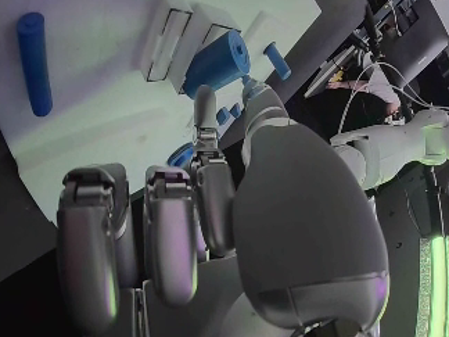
i need the depth for the blue cylinder at x=222, y=61 -> around 13.9 centimeters
How long is the blue cylinder at x=222, y=61 at its longest point? -> around 5.9 centimeters
